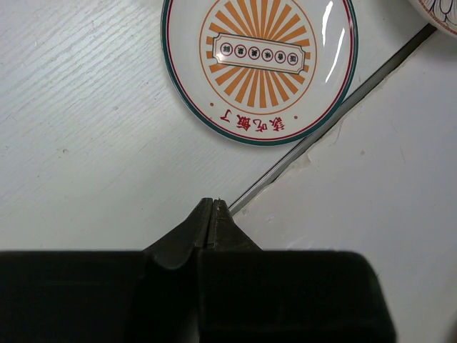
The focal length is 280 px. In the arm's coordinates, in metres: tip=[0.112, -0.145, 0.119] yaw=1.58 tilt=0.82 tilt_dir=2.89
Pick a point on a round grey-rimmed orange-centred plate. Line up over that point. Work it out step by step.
Round grey-rimmed orange-centred plate: pixel (261, 64)
Going straight down, the gripper lands at: (186, 181)
Gap right in the picture ≈ 0.068 m
Gap up in the picture ≈ 0.104 m
Picture right, in the arm's axes = (cos(yaw), sin(yaw)) = (cos(1.58), sin(1.58)) = (-0.009, 1.000)
Picture up, in the arm's axes = (-sin(yaw), cos(yaw)) = (-1.000, -0.009)
Move = gap right * picture right + gap up * picture up = 0.068 * (-0.009, 1.000) + 0.104 * (-1.000, -0.009) = (-0.105, 0.067) m
New position = tip + move = (0.112, -0.145) + (-0.105, 0.067) = (0.007, -0.078) m
Length of the move = sqrt((-0.105)^2 + 0.067^2) = 0.125 m
Lined up before the move (within 0.02 m)? 0.125 >= 0.02, so no
